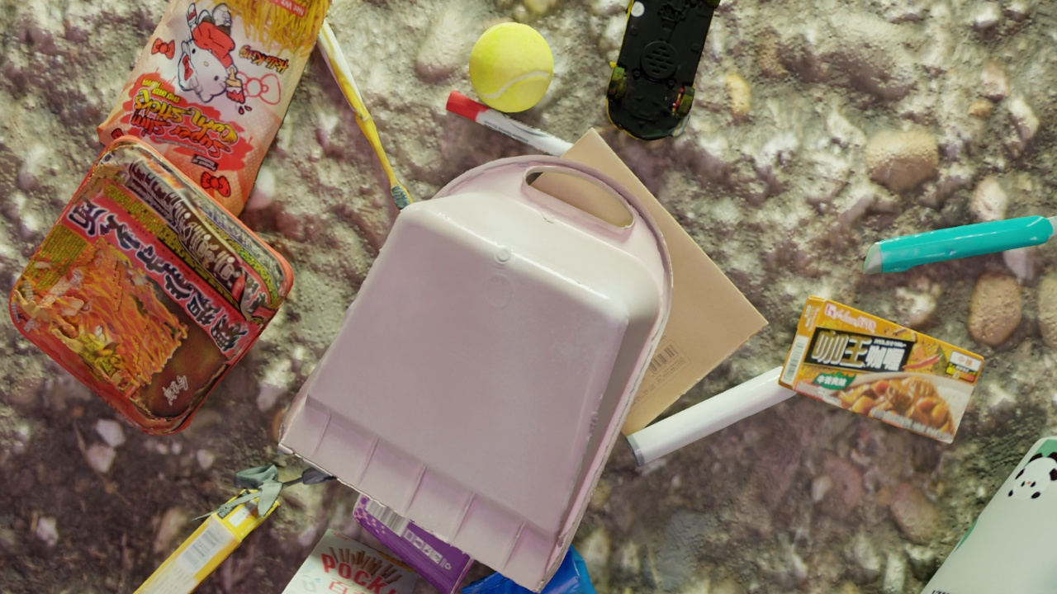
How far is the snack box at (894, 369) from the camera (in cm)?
59.4
